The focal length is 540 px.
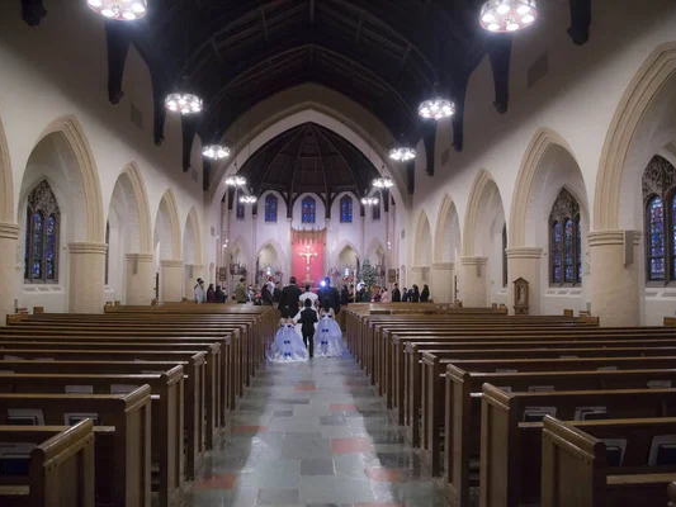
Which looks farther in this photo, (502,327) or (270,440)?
(502,327)

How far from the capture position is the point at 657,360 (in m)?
4.00

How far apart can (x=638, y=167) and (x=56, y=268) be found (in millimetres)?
13121

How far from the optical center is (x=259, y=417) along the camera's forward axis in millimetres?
5968

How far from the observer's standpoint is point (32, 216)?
1304 cm

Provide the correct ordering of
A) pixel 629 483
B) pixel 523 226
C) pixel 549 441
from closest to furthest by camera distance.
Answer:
pixel 629 483, pixel 549 441, pixel 523 226

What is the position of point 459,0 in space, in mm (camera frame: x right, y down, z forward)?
(2720, -5652, 12027)

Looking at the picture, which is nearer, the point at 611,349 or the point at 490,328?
the point at 611,349

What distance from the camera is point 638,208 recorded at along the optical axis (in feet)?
37.8

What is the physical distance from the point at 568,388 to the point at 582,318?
17.6 feet

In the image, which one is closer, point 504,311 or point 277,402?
point 277,402

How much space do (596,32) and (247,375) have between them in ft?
24.7

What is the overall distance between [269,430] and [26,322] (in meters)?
4.49

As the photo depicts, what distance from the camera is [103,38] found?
11065 mm

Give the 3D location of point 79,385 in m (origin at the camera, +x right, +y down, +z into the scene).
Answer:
(-1.57, 0.80, 3.26)

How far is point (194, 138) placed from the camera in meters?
19.2

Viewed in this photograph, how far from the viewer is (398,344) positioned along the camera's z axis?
5712 millimetres

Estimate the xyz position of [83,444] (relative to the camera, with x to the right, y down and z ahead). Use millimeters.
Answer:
(-979, 733, 2065)

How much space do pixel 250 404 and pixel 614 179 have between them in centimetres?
620

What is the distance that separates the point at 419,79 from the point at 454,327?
464 inches

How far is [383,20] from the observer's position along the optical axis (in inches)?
558

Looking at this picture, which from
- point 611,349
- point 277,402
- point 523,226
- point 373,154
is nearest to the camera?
point 611,349

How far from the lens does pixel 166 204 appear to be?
1704 cm
